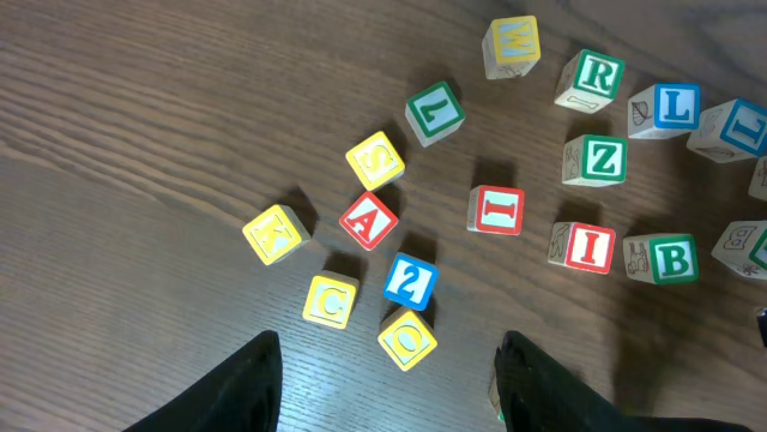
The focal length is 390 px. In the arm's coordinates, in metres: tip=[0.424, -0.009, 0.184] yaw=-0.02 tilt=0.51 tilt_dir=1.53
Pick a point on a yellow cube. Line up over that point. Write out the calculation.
Yellow cube: at (374, 160)
Going straight down, the gripper lands at: (381, 276)
Offset right in the picture ≈ -0.006 m
Offset up in the picture ≈ 0.079 m
Picture right, in the arm's axes = (cos(yaw), sin(yaw)) = (cos(-0.02), sin(-0.02)) = (1.000, -0.020)
Picture up, in the arm's axes = (-sin(yaw), cos(yaw)) = (0.020, 1.000)
Move = offset right * picture right + offset up * picture up = -0.006 * (1.000, -0.020) + 0.079 * (0.020, 1.000) = (-0.004, 0.079) m
Target = tip + move = (0.424, -0.009) + (-0.004, 0.079) = (0.420, 0.070) m
Distance to move = sqrt((-0.004)^2 + 0.079^2) = 0.079 m
Lined up before moving (within 0.02 m)? 0.079 >= 0.02, so no
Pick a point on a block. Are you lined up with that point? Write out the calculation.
Block: at (592, 72)
Going straight down, the gripper lands at: (381, 276)
Offset right in the picture ≈ 0.138 m
Offset up in the picture ≈ 0.140 m
Picture right, in the arm's axes = (cos(yaw), sin(yaw)) = (cos(-0.02), sin(-0.02)) = (1.000, -0.020)
Picture up, in the arm's axes = (-sin(yaw), cos(yaw)) = (0.020, 1.000)
Move = offset right * picture right + offset up * picture up = 0.138 * (1.000, -0.020) + 0.140 * (0.020, 1.000) = (0.141, 0.137) m
Target = tip + move = (0.424, -0.009) + (0.141, 0.137) = (0.565, 0.128) m
Distance to move = sqrt(0.141^2 + 0.137^2) = 0.197 m
Lined up (within 0.02 m)? 0.197 >= 0.02, so no
